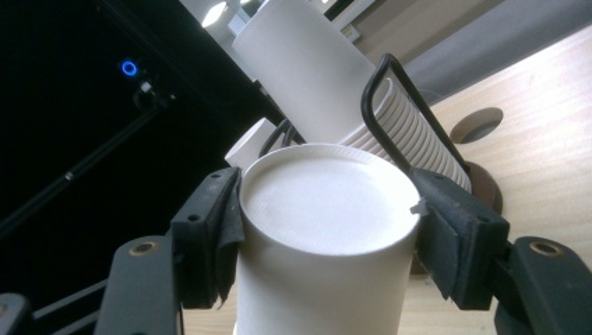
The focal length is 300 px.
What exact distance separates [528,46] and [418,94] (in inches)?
61.87

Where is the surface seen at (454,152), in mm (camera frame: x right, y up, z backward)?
(121, 11, -230)

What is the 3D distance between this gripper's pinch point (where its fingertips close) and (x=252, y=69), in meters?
0.115

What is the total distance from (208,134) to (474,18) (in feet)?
4.109

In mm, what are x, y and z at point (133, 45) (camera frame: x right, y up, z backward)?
(-701, 528, -1303)

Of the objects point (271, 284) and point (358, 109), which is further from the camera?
point (358, 109)

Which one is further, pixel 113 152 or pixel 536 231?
pixel 113 152

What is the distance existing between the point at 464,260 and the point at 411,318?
149 millimetres

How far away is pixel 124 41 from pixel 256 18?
1.410 meters

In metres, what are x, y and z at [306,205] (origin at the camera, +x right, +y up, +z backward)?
(0.003, -0.011, -0.087)

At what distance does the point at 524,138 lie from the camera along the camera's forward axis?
238mm

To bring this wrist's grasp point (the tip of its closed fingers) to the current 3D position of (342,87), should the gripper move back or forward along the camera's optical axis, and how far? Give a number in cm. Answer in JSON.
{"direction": "forward", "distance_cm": 6.8}

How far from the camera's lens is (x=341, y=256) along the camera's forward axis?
0.071m

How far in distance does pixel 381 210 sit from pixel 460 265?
0.024 m

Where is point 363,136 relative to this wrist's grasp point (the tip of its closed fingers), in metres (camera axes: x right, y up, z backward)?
(0.033, 0.026, -0.073)

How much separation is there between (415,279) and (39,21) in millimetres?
1498

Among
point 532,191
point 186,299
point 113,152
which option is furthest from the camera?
point 113,152

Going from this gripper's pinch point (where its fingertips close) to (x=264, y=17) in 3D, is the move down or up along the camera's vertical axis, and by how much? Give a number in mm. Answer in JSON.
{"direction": "up", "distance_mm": 90}

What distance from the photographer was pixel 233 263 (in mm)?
80

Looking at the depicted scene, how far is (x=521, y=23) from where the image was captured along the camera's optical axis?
155.6 cm

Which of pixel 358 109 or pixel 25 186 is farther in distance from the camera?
pixel 25 186

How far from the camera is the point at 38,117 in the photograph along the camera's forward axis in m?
1.063

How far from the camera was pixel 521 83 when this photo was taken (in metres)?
0.291

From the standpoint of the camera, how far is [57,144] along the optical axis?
42.64 inches

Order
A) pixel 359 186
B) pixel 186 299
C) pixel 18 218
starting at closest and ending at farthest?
pixel 186 299, pixel 359 186, pixel 18 218

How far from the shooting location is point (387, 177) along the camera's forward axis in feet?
0.326

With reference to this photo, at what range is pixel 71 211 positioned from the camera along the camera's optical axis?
3.487 feet
